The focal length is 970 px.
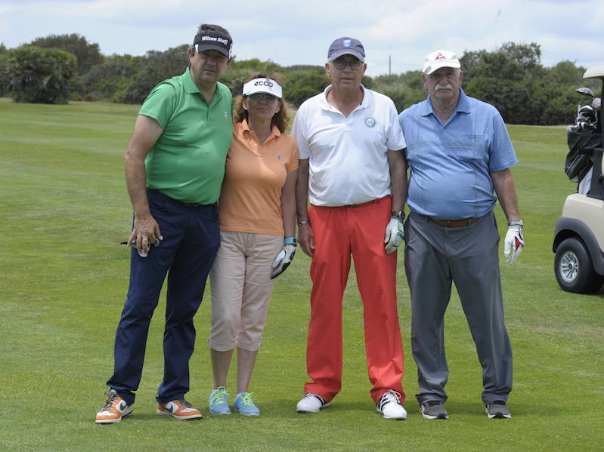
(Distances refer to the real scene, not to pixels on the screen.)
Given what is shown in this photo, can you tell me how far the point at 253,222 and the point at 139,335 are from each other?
88 cm

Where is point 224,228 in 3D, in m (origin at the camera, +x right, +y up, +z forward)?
(-0.43, -0.01, 5.39)

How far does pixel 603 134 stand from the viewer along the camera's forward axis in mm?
9829

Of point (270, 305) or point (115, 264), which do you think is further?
point (115, 264)

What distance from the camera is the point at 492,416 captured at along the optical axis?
5375mm

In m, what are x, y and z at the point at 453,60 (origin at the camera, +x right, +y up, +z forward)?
(0.84, 0.92, 5.41)

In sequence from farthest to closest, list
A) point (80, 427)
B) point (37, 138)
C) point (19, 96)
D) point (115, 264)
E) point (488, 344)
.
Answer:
point (19, 96)
point (37, 138)
point (115, 264)
point (488, 344)
point (80, 427)

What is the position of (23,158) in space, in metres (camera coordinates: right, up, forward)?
(-6.98, 1.68, 24.32)

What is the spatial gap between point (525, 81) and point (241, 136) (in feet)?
187

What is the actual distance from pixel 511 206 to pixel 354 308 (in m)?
4.01

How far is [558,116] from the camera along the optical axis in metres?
55.7

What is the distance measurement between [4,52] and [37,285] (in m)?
72.8

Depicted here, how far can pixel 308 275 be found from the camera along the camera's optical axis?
11.2 metres

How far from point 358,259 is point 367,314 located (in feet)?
1.06

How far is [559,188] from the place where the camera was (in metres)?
20.7

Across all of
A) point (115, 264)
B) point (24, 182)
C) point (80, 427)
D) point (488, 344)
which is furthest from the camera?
point (24, 182)

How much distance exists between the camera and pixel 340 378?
5721 millimetres

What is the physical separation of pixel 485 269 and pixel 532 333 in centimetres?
293

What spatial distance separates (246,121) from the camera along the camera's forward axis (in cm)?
551

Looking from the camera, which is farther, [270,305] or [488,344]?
[270,305]

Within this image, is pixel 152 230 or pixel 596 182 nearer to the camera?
pixel 152 230

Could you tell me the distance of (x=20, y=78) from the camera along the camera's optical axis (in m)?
65.9

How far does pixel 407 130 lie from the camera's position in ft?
18.2
